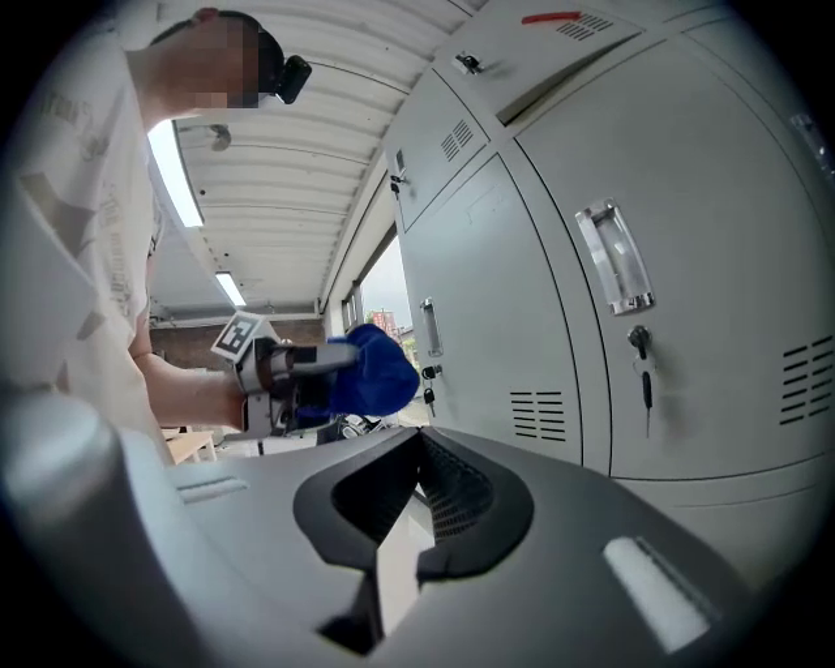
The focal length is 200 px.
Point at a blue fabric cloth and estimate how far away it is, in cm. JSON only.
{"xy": [381, 384], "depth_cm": 20.4}
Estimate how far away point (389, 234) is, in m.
2.18
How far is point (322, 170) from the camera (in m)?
1.41
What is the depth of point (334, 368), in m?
0.21
